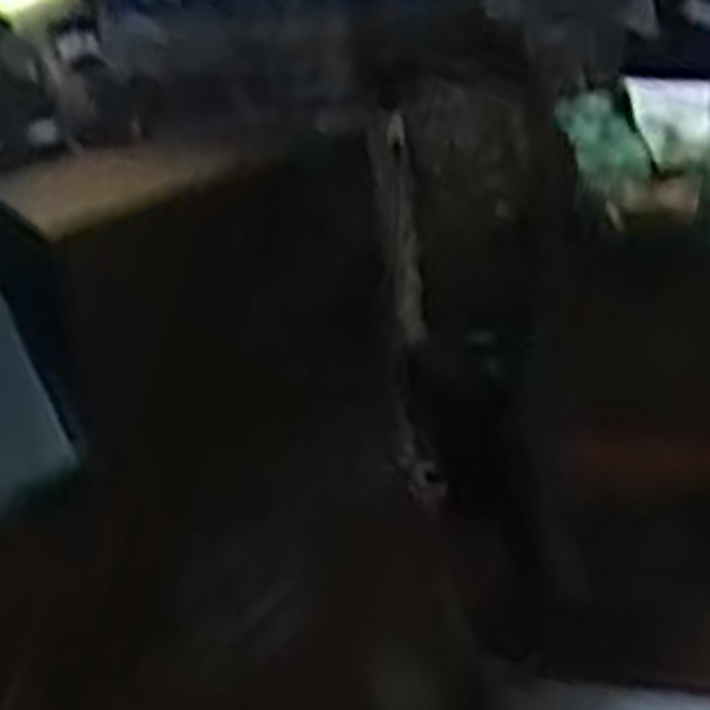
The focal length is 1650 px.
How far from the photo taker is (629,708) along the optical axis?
79.4 centimetres

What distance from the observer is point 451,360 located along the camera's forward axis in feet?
2.978

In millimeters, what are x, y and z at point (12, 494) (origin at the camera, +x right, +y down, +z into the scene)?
(-93, 38, 445)

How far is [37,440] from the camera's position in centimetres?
45.7

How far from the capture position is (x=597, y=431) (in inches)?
53.56

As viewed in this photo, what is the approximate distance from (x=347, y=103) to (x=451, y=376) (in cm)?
15.6

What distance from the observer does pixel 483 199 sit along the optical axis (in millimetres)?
869

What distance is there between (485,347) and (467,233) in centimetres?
7.0

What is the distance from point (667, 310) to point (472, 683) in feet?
1.907

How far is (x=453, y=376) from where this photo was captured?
911 mm

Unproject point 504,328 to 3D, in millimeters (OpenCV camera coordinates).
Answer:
(81, -14, 905)

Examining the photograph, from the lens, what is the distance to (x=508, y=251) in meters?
0.866

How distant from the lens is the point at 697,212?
1.610 m

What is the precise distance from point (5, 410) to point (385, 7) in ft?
1.350

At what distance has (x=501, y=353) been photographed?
2.991 ft

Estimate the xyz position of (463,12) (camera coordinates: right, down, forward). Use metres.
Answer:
(0.051, -0.160, 0.803)
